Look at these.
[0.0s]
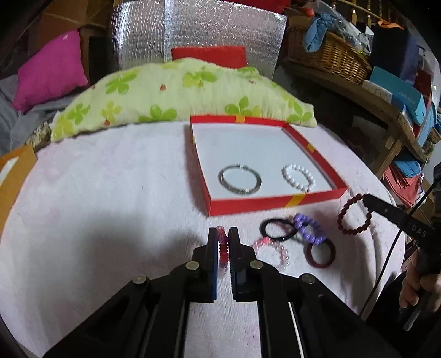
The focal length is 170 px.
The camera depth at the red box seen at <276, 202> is 21.7 cm.
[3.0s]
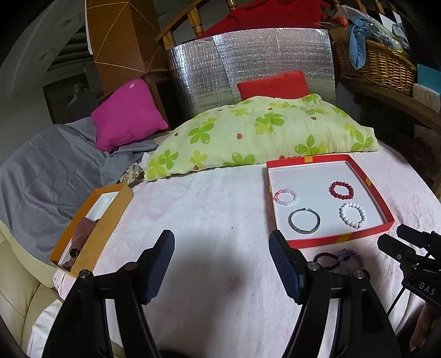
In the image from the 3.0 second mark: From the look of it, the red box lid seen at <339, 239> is 23.3 cm from the camera.
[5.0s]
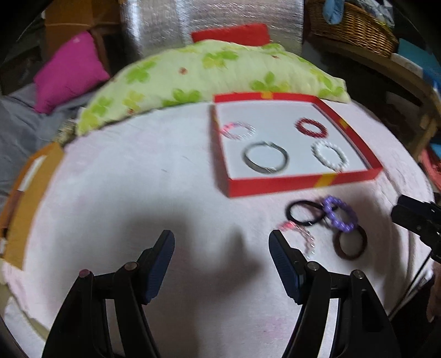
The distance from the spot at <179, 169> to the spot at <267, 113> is 21.6 cm.
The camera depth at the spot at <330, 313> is 10.7 cm.
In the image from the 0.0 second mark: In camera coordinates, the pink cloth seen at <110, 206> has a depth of 19.9 cm.
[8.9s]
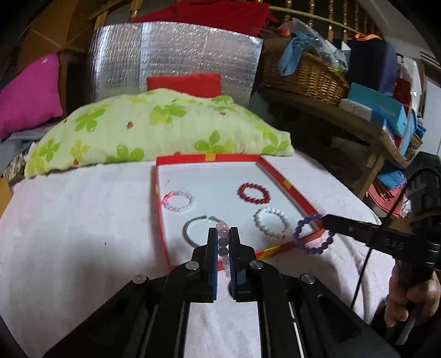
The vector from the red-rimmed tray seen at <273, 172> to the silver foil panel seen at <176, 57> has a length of 83.2 cm.
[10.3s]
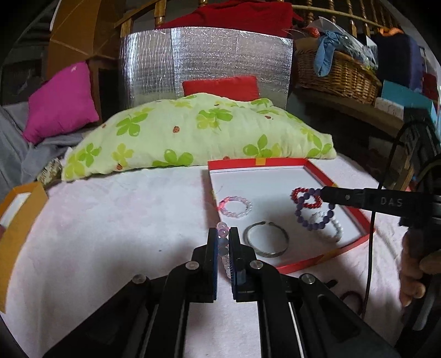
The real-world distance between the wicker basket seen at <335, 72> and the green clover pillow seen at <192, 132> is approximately 67.8 cm.
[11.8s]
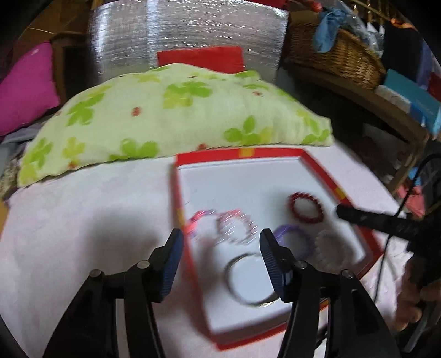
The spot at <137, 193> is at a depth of 23.4 cm.
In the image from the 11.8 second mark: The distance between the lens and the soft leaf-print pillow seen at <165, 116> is 27.5 cm.
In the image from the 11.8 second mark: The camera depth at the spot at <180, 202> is 20.2 cm.
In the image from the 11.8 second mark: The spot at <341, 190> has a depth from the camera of 24.2 cm.
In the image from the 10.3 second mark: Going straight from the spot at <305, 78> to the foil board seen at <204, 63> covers 54.4 cm.
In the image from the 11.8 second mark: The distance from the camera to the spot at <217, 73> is 50.2 cm.
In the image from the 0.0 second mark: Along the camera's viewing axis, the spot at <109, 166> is 25.5 cm out.
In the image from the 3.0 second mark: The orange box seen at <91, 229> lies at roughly 37.8 cm from the camera.
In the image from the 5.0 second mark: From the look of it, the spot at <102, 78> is 46.5 cm from the camera.
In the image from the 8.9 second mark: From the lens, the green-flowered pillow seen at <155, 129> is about 37.4 cm away.
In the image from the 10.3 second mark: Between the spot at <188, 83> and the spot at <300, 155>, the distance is 70.3 cm.
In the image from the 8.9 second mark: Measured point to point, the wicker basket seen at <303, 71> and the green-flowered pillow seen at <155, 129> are 66.5 cm apart.
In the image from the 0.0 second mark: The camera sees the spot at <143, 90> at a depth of 34.9 cm.
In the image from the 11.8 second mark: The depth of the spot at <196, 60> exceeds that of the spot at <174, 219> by 38.4 cm.
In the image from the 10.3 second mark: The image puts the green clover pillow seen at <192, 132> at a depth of 39.2 cm.
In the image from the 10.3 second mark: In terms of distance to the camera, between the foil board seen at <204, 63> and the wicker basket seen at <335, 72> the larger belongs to the foil board.
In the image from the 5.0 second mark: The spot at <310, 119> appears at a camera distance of 28.8 cm.
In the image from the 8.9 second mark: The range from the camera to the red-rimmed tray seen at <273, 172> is 39.0 cm.
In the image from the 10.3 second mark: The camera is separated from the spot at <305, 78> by 63.1 cm.
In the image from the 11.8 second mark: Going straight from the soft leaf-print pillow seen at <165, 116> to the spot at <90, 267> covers 26.9 cm.
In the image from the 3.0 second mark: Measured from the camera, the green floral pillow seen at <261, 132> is 48.6 cm away.
